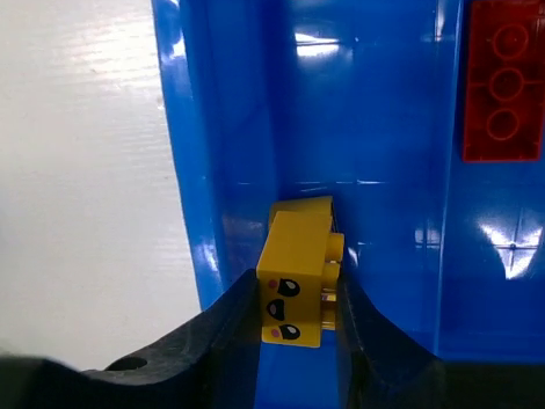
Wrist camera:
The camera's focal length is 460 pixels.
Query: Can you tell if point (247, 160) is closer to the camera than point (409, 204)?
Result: Yes
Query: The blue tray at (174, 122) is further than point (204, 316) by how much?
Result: Approximately 5.2 centimeters
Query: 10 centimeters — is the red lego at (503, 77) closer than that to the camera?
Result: No
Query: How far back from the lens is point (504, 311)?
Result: Approximately 23.4 centimeters
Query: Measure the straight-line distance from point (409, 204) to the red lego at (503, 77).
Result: Approximately 7.5 centimeters
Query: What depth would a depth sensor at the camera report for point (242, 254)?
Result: Approximately 18.8 centimeters
